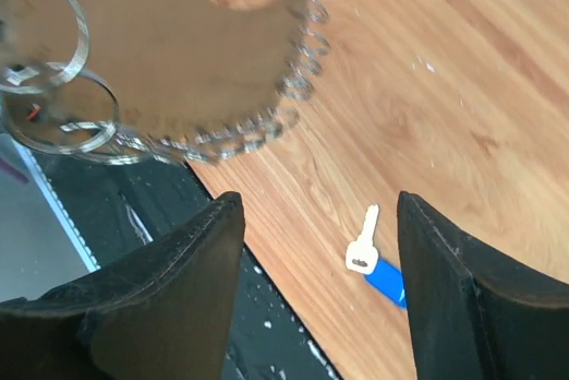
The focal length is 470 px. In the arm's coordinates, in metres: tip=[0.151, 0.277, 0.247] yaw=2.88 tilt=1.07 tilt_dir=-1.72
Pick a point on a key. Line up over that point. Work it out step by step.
Key: at (361, 257)
Spot straight below the gripper: (375, 219)
Gap right in the picture ~ -0.012 m
Gap up in the picture ~ -0.029 m
Picture right, in the arm's axes = (cos(yaw), sin(yaw)) = (cos(2.88), sin(2.88)) = (-0.966, 0.259)
Picture up, in the arm's axes = (-sin(yaw), cos(yaw)) = (-0.259, -0.966)
Move = gap right * picture right + gap up * picture up = -0.012 * (-0.966, 0.259) + (-0.029) * (-0.259, -0.966) = (0.019, 0.025) m
Goal = tip + move = (0.151, 0.277) + (0.019, 0.025) = (0.170, 0.302) m
Distance to move = sqrt(0.019**2 + 0.025**2) = 0.031 m
Lined up before moving (within 0.02 m)? 0.031 >= 0.02, so no
